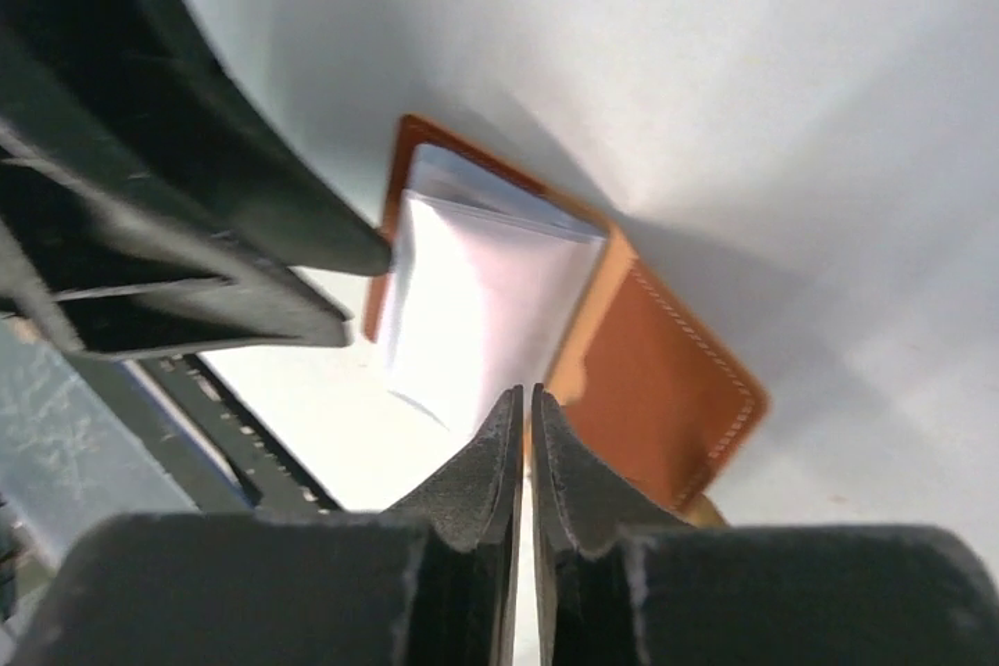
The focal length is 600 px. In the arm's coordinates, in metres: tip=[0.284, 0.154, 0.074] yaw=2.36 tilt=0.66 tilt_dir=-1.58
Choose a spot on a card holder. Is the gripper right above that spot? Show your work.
Card holder: pixel (663, 401)
Where the gripper would land: (614, 317)
Gap right in the picture ≈ 0.020 m
Gap up in the picture ≈ -0.025 m
Picture right, in the arm's axes = (cos(yaw), sin(yaw)) = (cos(2.36), sin(2.36)) = (-0.710, 0.704)
Picture up, in the arm's axes = (-sin(yaw), cos(yaw)) = (-0.704, -0.710)
Move = gap right × picture right + gap up × picture up = 0.020 × (-0.710, 0.704) + (-0.025) × (-0.704, -0.710) = (0.003, 0.032) m
Target = tip + move = (0.284, 0.154) + (0.003, 0.032) = (0.287, 0.186) m
Distance to move = √(0.003² + 0.032²) = 0.032 m
Lined up (within 0.02 m)? 0.032 ≥ 0.02, so no
